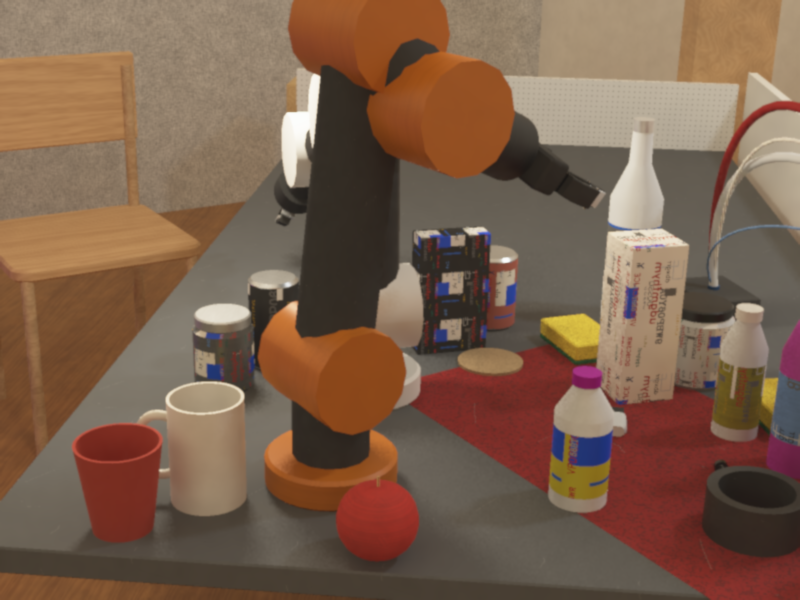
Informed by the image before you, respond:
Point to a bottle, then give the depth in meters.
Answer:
(581,444), 1.187 meters

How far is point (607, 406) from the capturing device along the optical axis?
119.3 centimetres

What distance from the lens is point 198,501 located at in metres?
1.19

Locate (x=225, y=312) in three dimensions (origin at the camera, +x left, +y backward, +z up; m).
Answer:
(0.218, -1.461, -0.016)

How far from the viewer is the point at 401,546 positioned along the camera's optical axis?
1.09 metres

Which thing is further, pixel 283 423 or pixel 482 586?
pixel 283 423

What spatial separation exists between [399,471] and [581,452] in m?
0.21

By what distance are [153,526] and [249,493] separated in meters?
0.11

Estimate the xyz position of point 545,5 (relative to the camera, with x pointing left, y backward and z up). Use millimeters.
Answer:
(-659, -5294, 1334)

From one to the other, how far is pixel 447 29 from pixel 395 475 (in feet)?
1.53

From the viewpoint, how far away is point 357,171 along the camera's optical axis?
3.687ft

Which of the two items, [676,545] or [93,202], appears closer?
[676,545]

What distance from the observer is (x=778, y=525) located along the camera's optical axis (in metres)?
1.13

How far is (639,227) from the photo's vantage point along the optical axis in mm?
1668

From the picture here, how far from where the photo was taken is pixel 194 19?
4.46 meters

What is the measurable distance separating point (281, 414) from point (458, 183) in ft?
3.89

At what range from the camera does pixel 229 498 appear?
3.921 ft

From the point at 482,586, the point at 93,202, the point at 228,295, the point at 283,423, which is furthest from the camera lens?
the point at 93,202
